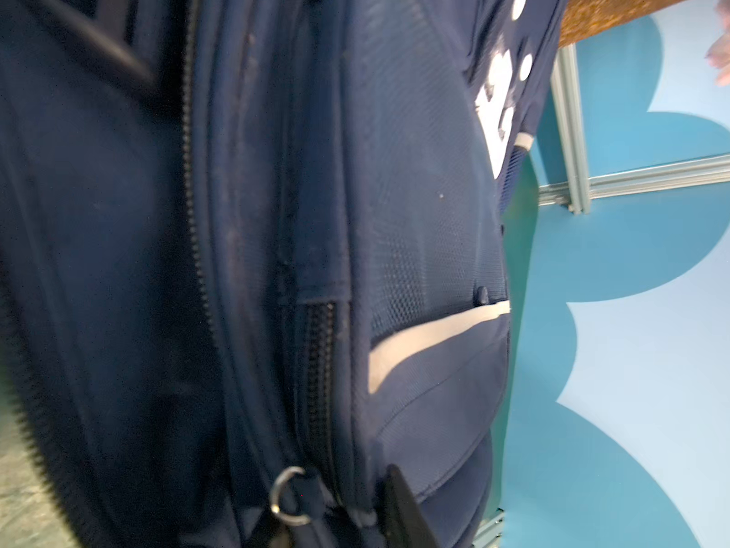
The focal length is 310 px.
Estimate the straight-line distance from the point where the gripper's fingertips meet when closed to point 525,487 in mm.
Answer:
681

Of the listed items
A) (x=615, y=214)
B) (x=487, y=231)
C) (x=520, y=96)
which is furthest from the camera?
(x=615, y=214)

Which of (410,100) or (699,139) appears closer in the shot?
(410,100)

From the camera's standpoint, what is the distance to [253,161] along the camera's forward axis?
0.063 meters

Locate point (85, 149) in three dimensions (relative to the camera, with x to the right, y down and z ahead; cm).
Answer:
(-5.9, -2.5, 6.1)

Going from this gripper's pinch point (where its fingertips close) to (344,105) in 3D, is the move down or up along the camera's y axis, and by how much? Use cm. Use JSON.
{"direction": "up", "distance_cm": 8.5}

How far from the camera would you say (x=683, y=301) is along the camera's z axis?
1.856ft

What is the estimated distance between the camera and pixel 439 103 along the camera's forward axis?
0.116 meters

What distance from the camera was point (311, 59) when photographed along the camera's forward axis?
0.064 m

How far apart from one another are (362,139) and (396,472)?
8.2cm

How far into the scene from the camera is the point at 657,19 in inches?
17.26

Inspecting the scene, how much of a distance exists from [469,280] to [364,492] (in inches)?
4.70

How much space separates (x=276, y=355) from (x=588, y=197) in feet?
2.542

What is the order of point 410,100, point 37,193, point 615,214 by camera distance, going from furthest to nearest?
point 615,214 → point 410,100 → point 37,193

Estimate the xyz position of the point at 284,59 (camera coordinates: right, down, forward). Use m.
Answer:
(-0.017, -0.042, 0.064)

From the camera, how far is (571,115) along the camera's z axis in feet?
1.751

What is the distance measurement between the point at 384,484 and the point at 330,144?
0.272 ft

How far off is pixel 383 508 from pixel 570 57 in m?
0.576

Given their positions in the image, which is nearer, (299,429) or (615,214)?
(299,429)

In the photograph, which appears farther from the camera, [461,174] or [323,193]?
[461,174]

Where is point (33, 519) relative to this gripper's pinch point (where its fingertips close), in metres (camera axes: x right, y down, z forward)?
(-0.125, 0.038, 0.015)

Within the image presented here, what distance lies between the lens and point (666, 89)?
0.509 meters

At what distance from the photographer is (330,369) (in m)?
0.073

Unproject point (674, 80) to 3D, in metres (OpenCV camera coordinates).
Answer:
(0.454, -0.267, 0.496)

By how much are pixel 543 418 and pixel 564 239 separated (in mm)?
345

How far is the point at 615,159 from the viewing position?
2.095ft

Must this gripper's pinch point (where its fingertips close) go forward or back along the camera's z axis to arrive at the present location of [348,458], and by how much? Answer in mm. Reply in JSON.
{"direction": "back", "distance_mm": 19}
